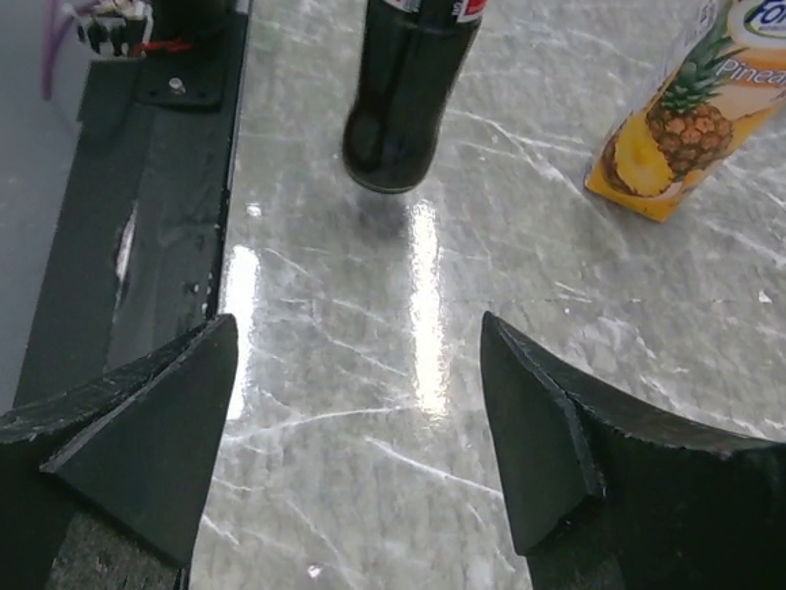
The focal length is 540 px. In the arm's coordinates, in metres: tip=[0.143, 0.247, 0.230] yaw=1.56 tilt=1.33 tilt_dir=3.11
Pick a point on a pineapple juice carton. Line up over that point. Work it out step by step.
Pineapple juice carton: at (727, 75)
Spot straight below the gripper: (347, 438)
Gap right in the picture ≈ 0.210 m
Gap up in the picture ≈ 0.180 m
Picture right, in the arm's axes = (cos(yaw), sin(yaw)) = (cos(1.56), sin(1.56)) = (0.011, 1.000)
Picture up, in the arm's axes = (-sin(yaw), cos(yaw)) = (-1.000, 0.011)
Move = gap right × picture right + gap up × picture up = 0.210 × (0.011, 1.000) + 0.180 × (-1.000, 0.011) = (-0.178, 0.212) m
Goal = tip + move = (0.143, 0.247) + (-0.178, 0.212) = (-0.035, 0.459) m
Distance to move = √((-0.178)² + 0.212²) = 0.277 m
Lined up before the move (within 0.02 m)? 0.277 ≥ 0.02, so no
